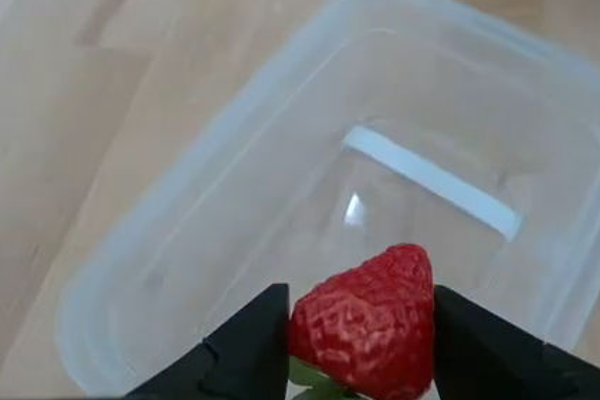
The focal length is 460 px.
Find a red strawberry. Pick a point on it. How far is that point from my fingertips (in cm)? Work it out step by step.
Where the fingertips would meet: pixel (363, 310), depth ≈ 11.0 cm
Red strawberry: pixel (363, 318), depth ≈ 8.6 cm
Ahead = object depth − fingertip depth = 8.6 − 11.0 = -2.4 cm
Right of the fingertips ≈ -0.2 cm
Down from the fingertips ≈ -0.3 cm
Total distance = √(ahead² + right² + down²) = √((-2.4)² + (-0.2)² + (-0.3)²) = 2.4 cm
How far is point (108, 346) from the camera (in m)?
0.174
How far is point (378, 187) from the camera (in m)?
0.196
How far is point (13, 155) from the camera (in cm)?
21.3
